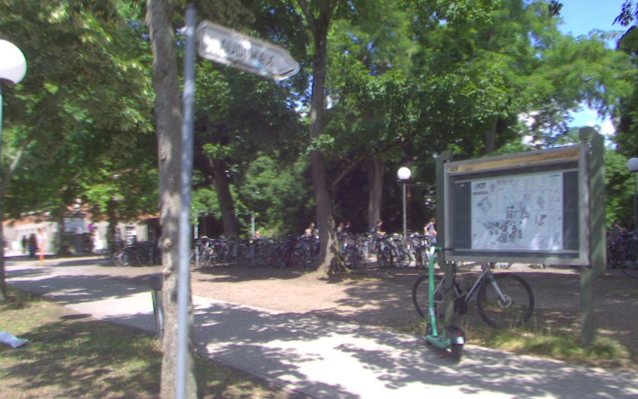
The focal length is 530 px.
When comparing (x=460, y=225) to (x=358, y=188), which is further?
(x=358, y=188)

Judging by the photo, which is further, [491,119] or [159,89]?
[491,119]

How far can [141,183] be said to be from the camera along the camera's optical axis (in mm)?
41712

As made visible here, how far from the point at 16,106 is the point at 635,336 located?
1372 cm

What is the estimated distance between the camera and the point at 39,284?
52.1 ft

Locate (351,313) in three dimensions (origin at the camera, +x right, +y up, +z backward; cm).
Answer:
(55, -182, -879)

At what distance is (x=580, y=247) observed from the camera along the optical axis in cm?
566

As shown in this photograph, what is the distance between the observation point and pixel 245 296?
11483mm

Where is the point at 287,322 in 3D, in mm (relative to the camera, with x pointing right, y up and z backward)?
(-479, -1818, -8134)

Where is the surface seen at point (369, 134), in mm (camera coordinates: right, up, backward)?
(1305, 1603, -13865)

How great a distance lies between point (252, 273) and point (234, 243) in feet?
24.8

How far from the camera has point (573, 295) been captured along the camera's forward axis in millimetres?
10143

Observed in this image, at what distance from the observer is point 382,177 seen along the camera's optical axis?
3051cm

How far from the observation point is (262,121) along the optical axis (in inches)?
509

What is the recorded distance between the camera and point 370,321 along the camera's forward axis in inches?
317

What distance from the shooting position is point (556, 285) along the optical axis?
12.0 m

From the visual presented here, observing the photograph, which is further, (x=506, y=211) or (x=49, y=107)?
(x=49, y=107)

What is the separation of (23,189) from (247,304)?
34.4 m

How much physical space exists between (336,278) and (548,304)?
569 cm

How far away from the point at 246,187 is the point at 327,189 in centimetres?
2921

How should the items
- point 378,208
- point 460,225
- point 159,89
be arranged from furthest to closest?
point 378,208
point 460,225
point 159,89

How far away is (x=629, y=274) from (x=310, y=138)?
938cm

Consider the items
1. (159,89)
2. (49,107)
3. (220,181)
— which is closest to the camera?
(159,89)
